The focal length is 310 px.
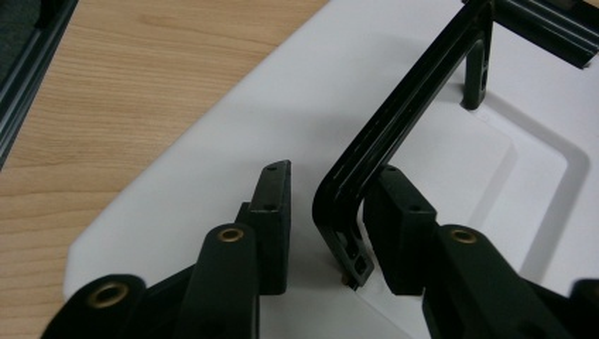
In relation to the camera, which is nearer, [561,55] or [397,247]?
[397,247]

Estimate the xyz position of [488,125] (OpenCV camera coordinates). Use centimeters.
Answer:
(8.4, -2.0, 13.5)

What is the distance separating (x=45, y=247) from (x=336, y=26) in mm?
165

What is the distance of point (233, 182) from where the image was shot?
11.2cm

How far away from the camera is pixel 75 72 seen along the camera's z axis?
6.31 inches

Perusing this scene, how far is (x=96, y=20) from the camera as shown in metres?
0.174

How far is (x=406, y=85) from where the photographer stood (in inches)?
3.24

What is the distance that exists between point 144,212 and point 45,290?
5.6cm

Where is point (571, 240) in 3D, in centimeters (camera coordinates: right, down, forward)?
(10.5, 2.7, 11.8)

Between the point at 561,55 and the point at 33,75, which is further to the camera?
the point at 33,75

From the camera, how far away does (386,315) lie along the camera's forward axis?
10.0 centimetres

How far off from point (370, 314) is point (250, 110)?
9.1 centimetres

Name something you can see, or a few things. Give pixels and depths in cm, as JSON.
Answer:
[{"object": "handle", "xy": [403, 120], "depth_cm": 7.9}]

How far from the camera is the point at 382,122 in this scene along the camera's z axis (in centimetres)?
7.7

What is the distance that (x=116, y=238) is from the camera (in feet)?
0.356

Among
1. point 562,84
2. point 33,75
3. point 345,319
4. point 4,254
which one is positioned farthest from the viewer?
point 33,75

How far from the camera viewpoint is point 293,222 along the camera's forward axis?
0.099 m

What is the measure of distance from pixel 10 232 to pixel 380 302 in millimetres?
153
